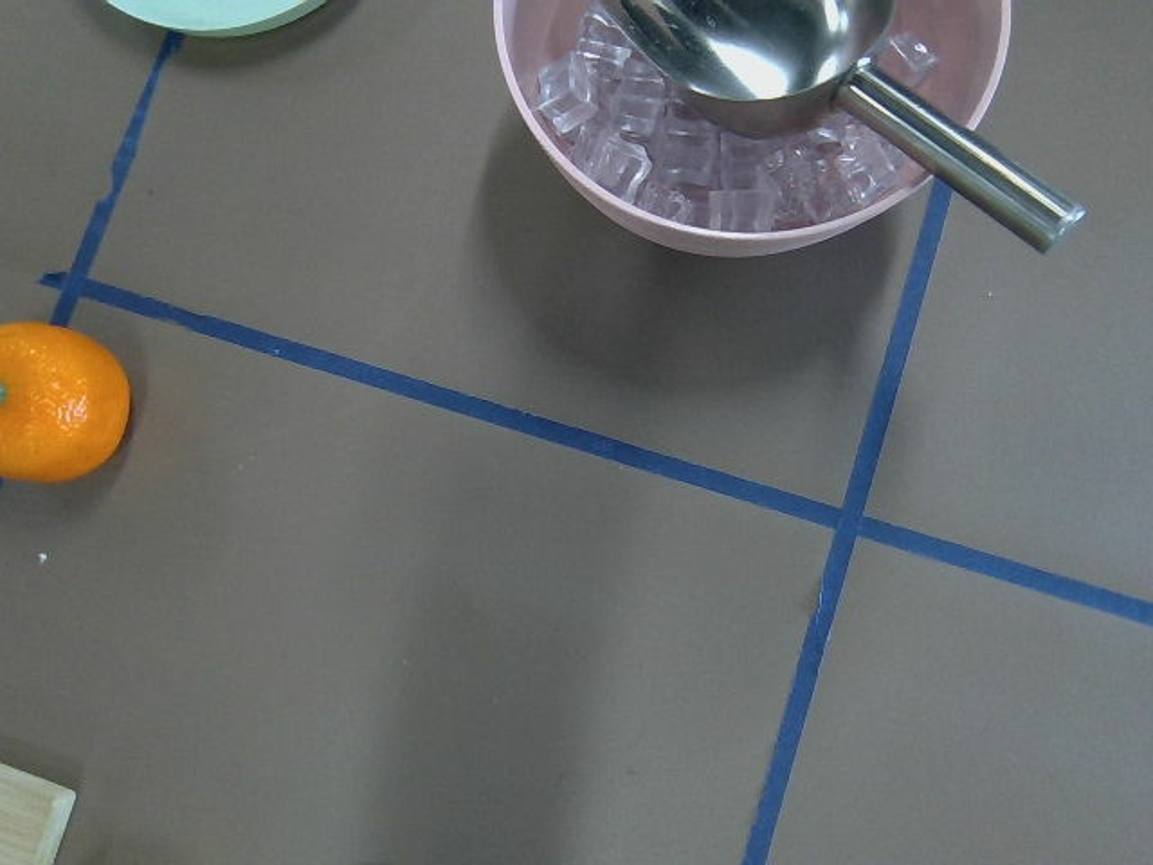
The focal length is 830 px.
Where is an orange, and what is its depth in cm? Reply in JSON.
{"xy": [65, 391], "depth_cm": 36.7}
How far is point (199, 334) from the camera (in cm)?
41.4
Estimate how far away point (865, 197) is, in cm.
34.9
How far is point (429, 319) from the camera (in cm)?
40.9
